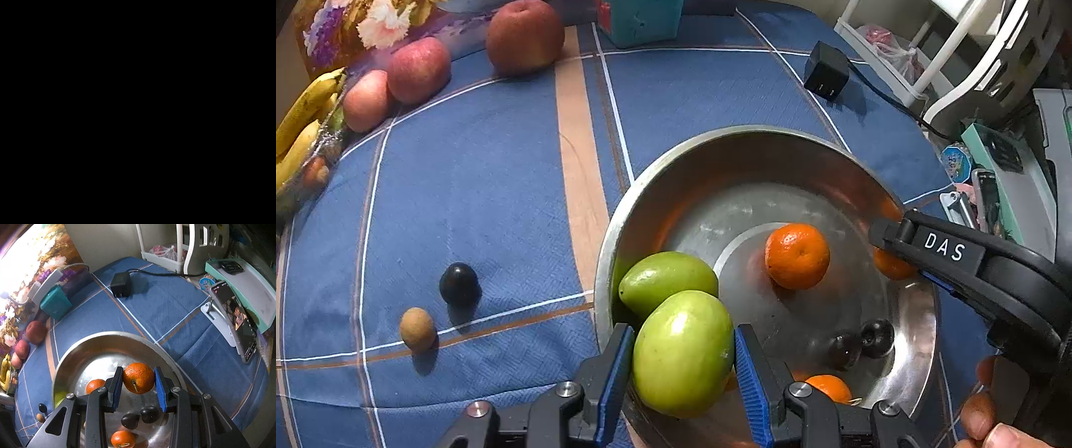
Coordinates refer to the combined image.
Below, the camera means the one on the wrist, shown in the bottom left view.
depth at point [92, 395] (metres) = 0.07
the stand at [223, 328] z-depth (metres) = 0.16
Euclidean the stand at [223, 328]–the black adapter at [120, 284] (metres) = 0.23
the orange at [138, 377] observed depth (metres) = 0.10
